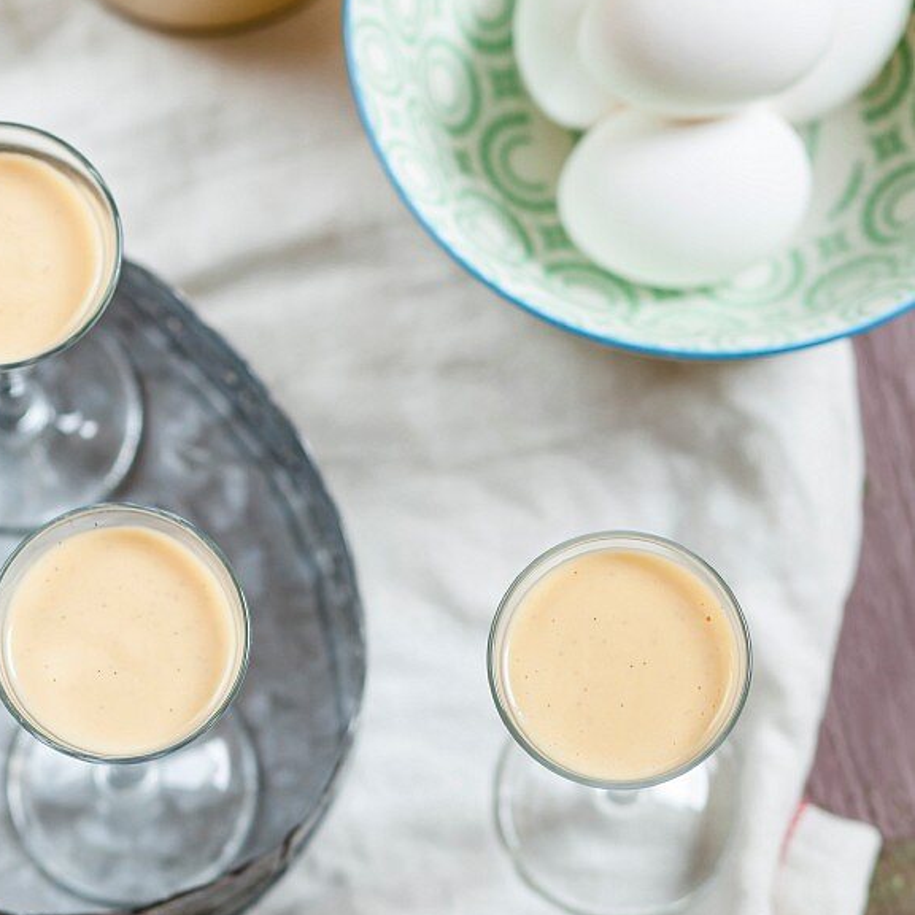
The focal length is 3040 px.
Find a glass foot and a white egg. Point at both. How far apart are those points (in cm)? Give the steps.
Glass foot: pixel (135, 817), depth ≈ 67.0 cm
White egg: pixel (685, 194), depth ≈ 65.1 cm
Difference across the image ≈ 18.1 cm
Depth difference = 67.0 - 65.1 = 1.9 cm
Distance = √(difference across the image² + depth difference²) = √(18.1² + 1.9²) = 18.2 cm
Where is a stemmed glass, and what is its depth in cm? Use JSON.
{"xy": [10, 401], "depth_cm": 69.8}
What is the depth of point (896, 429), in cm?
71.4
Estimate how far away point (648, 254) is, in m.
0.661
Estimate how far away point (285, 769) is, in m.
0.668
